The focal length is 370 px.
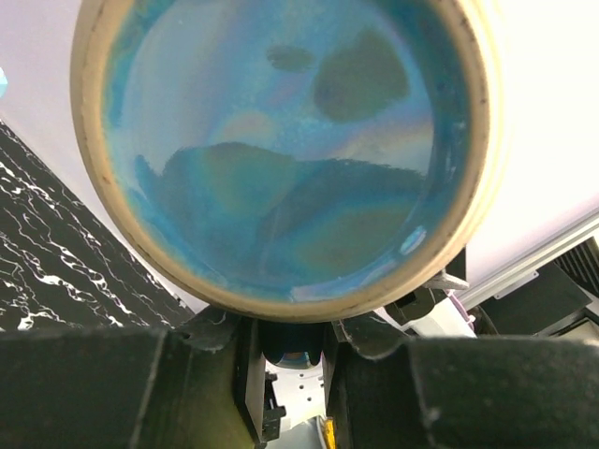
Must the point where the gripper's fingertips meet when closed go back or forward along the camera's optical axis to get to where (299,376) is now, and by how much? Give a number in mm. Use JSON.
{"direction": "forward", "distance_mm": 342}

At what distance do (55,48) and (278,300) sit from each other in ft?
2.434

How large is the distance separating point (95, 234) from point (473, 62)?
660 millimetres

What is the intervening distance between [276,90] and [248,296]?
48mm

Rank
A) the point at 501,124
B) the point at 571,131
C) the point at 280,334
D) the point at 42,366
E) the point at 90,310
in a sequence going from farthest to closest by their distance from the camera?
the point at 571,131 > the point at 90,310 > the point at 280,334 > the point at 501,124 > the point at 42,366

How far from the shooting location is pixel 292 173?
0.084 meters

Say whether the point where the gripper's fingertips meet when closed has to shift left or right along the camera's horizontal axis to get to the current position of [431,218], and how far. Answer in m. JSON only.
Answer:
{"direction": "right", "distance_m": 0.030}

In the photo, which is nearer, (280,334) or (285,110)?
(285,110)

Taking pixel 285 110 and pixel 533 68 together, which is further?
pixel 533 68

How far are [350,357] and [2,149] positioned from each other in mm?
685

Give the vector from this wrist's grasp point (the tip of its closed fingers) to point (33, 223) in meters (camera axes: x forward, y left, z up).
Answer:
(0.361, 0.377, 0.026)

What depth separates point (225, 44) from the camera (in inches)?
3.16

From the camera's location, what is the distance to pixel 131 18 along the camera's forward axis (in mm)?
76

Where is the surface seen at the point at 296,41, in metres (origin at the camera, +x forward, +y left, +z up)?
(0.079, 0.001, 0.040)

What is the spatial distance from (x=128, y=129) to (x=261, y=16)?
0.039 meters

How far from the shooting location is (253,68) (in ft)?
0.267

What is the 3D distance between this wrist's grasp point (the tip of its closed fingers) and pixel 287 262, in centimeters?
6.4

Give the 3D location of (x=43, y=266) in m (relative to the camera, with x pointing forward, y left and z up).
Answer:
(0.482, 0.344, -0.051)

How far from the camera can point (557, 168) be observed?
0.699 m

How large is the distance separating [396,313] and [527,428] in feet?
1.098

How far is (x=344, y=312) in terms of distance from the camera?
0.271 ft

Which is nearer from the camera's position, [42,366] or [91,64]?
[42,366]

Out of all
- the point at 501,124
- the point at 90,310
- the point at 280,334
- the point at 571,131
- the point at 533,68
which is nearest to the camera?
the point at 501,124

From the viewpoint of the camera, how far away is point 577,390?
0.031 metres

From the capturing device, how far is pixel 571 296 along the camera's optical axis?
2.678 feet

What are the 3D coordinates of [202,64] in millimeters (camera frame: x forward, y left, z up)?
(82, 22, 37)

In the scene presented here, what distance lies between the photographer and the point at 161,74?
0.082m
